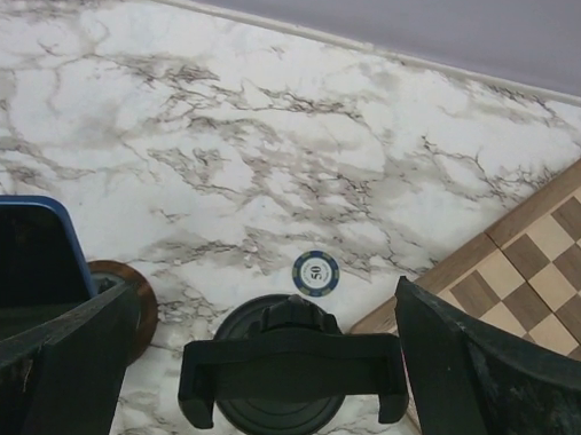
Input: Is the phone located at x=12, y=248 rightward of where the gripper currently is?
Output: No.
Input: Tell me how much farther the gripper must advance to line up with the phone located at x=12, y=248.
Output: Around 6 cm to go.
